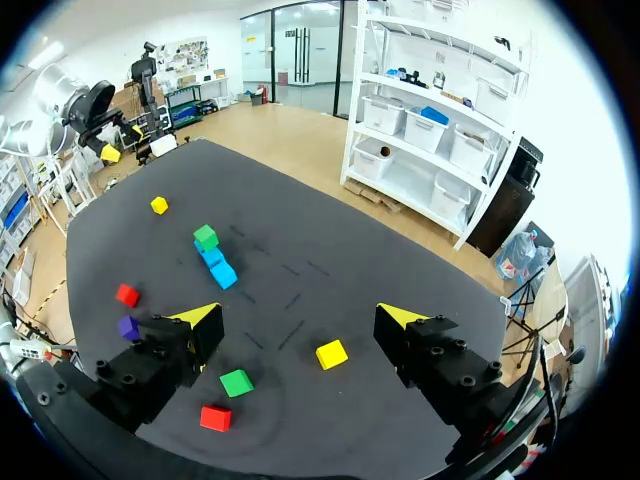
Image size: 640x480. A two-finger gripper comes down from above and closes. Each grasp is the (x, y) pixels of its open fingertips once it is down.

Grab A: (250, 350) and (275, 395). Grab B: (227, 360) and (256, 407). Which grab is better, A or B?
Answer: B

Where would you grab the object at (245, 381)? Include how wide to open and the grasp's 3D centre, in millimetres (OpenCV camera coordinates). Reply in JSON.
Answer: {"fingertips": [[223, 390], [257, 376]], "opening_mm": 54, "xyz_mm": [-88, 201, 217]}

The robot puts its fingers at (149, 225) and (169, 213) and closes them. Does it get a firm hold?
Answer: No

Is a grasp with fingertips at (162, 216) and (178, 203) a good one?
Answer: No

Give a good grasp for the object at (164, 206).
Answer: [[151, 214], [170, 202]]

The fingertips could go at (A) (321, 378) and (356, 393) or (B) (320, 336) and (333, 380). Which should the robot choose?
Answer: B

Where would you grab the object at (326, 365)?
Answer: [[312, 364], [346, 349]]

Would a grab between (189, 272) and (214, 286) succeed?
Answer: No

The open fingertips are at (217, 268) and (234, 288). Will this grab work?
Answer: Yes

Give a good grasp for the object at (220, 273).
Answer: [[208, 288], [242, 267]]

